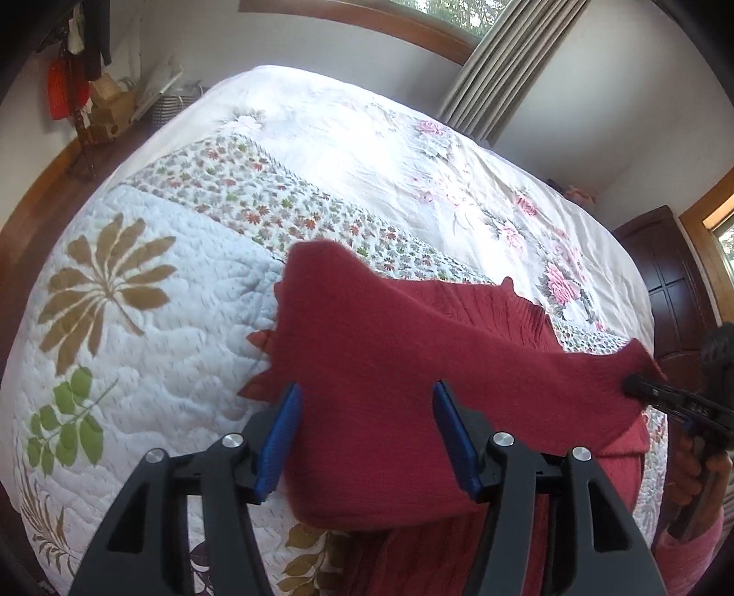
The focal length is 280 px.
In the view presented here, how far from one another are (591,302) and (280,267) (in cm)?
86.5

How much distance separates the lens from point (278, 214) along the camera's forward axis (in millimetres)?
255

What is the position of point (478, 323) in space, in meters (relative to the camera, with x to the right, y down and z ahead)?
(0.111, 0.012, 0.263)

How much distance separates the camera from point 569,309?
61.2cm

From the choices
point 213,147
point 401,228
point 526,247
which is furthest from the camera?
point 526,247

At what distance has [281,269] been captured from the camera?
8.20 inches

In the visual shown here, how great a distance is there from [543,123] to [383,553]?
1838 millimetres

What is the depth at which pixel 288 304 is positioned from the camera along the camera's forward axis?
15.6 cm

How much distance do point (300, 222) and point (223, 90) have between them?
32.10 inches

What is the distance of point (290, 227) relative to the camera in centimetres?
25.7

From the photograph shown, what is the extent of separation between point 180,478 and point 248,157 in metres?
0.343

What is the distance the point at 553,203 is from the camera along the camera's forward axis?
2.761ft

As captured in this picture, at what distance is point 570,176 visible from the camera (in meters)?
1.324

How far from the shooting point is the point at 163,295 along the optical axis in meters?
0.141

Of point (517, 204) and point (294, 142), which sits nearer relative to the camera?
point (294, 142)

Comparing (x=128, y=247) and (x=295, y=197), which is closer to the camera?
(x=128, y=247)

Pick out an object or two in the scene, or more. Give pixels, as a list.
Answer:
- red sweater [390,366]

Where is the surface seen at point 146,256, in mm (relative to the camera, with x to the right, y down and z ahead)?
(-154, -39, 149)
